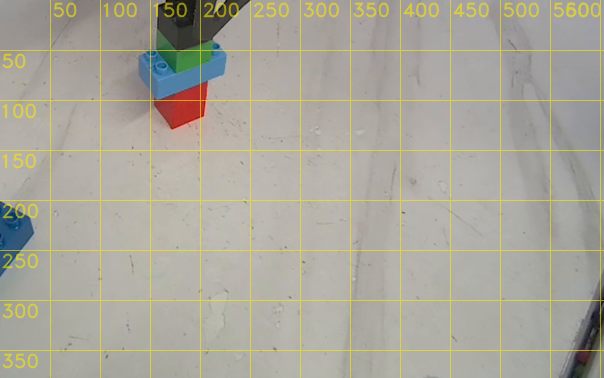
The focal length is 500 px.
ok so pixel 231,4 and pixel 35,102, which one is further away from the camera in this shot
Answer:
pixel 35,102
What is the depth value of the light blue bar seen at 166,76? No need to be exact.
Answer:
355 millimeters
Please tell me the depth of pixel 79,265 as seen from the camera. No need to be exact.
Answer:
316 millimeters
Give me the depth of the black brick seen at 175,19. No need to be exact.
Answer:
335 millimeters
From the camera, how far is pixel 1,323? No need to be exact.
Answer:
281 millimeters
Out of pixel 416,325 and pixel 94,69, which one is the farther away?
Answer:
pixel 94,69
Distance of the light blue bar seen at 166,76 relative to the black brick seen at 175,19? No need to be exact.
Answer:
42 millimeters
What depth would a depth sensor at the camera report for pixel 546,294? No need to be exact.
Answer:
403 millimeters
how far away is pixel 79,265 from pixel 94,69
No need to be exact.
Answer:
192 millimeters
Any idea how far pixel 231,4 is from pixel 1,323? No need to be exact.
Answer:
245 millimeters
